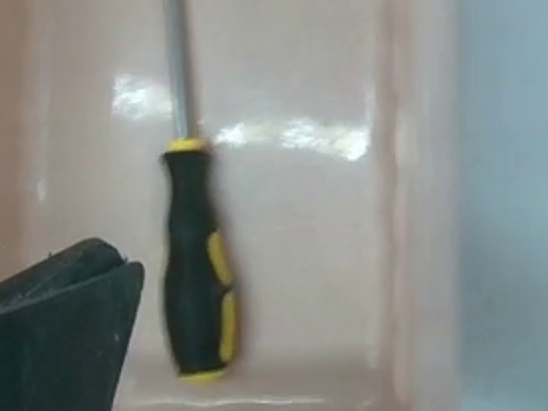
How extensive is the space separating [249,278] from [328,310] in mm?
38

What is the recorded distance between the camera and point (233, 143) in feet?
1.286

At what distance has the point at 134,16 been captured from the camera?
40.1 centimetres

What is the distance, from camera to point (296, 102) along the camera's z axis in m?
0.387

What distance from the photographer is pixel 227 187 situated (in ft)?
1.287

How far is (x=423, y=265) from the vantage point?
23.9cm

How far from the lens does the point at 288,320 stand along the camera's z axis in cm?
38.7

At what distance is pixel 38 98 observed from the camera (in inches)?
16.03

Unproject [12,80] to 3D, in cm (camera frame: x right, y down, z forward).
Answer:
(-11.4, -5.6, 39.9)

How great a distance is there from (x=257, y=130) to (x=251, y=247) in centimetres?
5.2

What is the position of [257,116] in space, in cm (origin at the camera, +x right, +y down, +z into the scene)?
(-0.6, -4.0, 39.0)

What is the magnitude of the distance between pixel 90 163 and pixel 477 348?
0.631 ft

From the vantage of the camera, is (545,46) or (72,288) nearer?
(72,288)

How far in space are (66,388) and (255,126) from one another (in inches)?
10.68

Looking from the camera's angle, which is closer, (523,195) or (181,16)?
(523,195)

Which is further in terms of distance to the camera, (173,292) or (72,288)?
(173,292)

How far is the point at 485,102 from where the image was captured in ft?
1.230

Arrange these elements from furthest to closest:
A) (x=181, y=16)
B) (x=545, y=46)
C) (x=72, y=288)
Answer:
1. (x=181, y=16)
2. (x=545, y=46)
3. (x=72, y=288)

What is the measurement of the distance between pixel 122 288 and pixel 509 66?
0.267 metres

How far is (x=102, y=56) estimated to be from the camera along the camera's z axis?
15.91 inches

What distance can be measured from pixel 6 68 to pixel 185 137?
8.3 cm

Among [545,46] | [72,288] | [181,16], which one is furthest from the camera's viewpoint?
[181,16]

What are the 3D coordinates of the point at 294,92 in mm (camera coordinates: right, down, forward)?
(10, -51, 387)
